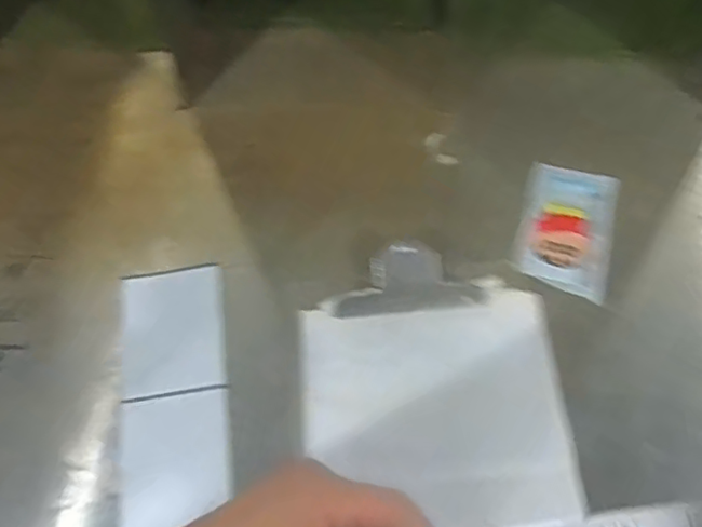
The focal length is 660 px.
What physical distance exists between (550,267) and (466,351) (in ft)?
0.407

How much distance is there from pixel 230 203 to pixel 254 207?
0.087ft

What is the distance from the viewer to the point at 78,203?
0.702 meters

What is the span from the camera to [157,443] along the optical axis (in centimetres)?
58.3

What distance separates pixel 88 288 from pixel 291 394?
0.239 meters

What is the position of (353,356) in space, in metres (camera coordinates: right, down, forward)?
(0.002, 0.085, 0.602)

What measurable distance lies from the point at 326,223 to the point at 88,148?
0.950ft

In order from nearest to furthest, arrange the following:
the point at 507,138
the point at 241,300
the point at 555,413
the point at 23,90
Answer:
the point at 555,413 → the point at 241,300 → the point at 507,138 → the point at 23,90

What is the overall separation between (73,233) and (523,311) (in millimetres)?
459

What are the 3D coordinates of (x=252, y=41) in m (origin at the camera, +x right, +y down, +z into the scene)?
(-0.120, -0.271, 0.807)

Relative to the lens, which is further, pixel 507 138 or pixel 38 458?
pixel 507 138

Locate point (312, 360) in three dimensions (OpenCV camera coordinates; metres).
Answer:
(-0.035, 0.088, 0.601)

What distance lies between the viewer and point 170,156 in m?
0.726

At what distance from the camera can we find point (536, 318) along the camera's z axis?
1.967ft

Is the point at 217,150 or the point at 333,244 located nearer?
the point at 333,244

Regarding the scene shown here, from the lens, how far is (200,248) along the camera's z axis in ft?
2.225

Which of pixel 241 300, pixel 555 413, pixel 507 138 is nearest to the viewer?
pixel 555 413

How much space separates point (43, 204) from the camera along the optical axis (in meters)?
0.699

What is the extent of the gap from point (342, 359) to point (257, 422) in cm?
9.4

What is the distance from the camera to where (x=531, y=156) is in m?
0.709

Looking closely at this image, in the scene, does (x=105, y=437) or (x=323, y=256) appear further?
(x=323, y=256)

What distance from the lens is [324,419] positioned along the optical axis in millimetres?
579

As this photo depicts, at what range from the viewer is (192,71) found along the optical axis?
2.542 feet
